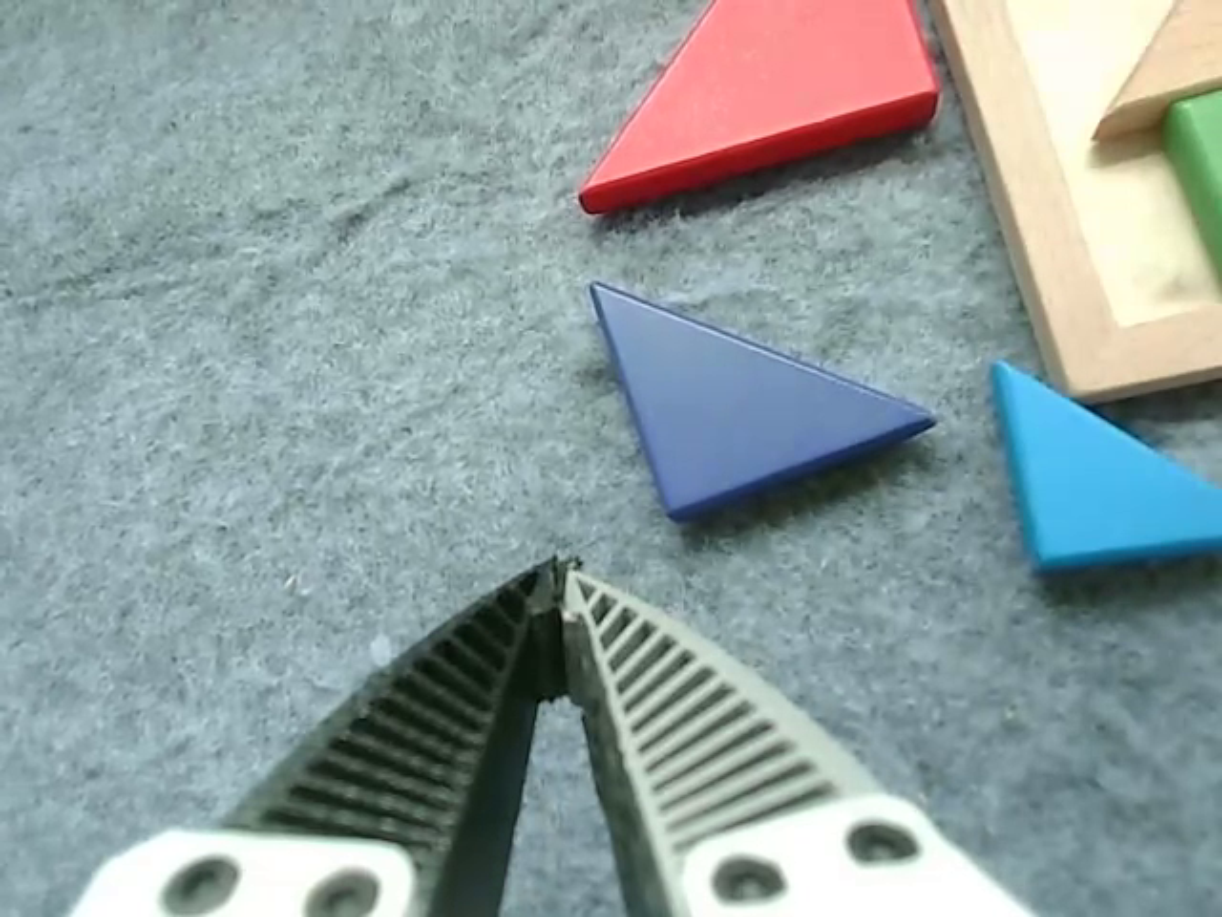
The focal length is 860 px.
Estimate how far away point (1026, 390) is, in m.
0.137
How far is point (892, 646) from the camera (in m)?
0.140
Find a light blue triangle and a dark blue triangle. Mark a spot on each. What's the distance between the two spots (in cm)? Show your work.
Light blue triangle: pixel (1091, 476), depth ≈ 13.1 cm
Dark blue triangle: pixel (747, 411), depth ≈ 14.6 cm
Offset in the image plane ≈ 5.0 cm
Depth offset = 14.6 - 13.1 = 1.5 cm
Straight-line distance = sqrt(offset in the image plane^2 + depth offset^2) = sqrt(5.0^2 + 1.5^2) = 5.2 cm
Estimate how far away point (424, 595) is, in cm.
16.3
